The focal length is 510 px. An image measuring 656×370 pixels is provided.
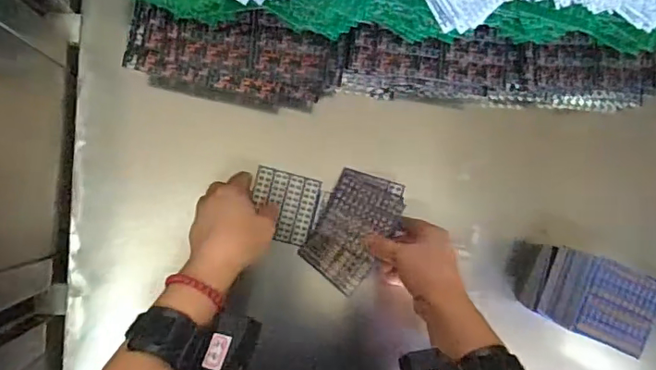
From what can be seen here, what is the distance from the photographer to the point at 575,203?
0.727 metres

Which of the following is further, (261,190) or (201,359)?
(261,190)

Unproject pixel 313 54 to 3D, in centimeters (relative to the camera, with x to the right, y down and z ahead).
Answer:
(-1.5, -13.5, 52.8)

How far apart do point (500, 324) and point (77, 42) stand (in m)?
0.700

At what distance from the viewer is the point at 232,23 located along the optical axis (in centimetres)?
51.4

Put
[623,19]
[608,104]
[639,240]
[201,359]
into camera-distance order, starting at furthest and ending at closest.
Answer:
[639,240] → [608,104] → [623,19] → [201,359]

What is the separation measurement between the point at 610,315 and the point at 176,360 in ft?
1.277

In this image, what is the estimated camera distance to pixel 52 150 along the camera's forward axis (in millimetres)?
510

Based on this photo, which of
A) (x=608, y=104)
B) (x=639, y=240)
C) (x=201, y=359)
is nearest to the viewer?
(x=201, y=359)

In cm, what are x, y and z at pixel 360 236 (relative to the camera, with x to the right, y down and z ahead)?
(3.4, 5.4, 53.7)

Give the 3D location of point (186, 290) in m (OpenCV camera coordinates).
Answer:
(-0.112, 0.084, 0.406)

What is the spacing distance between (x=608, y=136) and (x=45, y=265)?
2.284ft

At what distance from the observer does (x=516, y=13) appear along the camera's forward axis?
0.513 metres

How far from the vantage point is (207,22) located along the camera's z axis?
1.678ft

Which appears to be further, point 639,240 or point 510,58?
point 639,240

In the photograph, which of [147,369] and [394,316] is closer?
[147,369]

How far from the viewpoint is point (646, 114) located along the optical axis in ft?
2.128

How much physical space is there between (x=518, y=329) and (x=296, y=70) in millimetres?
538

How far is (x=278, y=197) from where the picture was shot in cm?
55.7

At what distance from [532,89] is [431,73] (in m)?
0.118

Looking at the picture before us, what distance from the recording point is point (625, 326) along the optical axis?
47.9 cm

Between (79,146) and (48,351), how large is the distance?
20.7 centimetres

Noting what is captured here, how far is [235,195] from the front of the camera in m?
0.454
